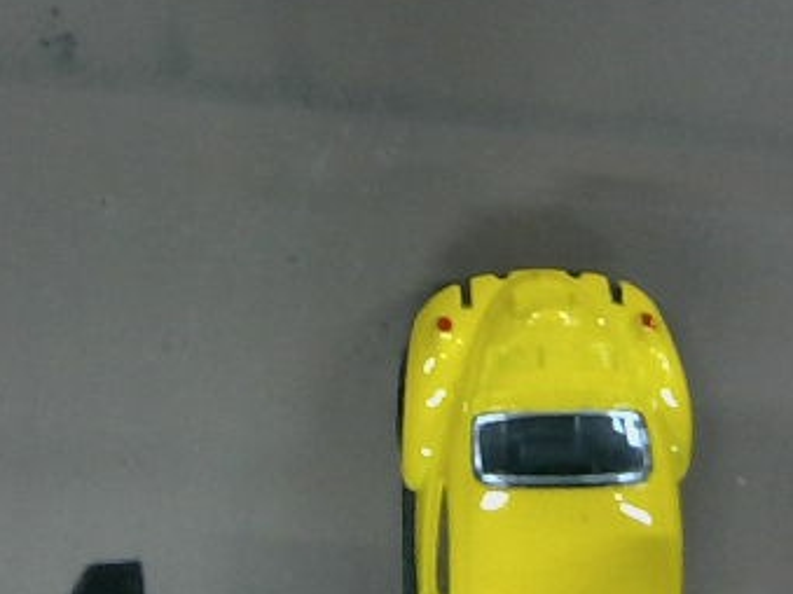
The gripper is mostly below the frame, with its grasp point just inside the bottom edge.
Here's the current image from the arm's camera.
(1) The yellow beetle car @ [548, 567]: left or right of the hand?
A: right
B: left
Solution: A
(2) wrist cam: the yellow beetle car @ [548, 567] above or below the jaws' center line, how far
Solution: 0.6 centimeters up
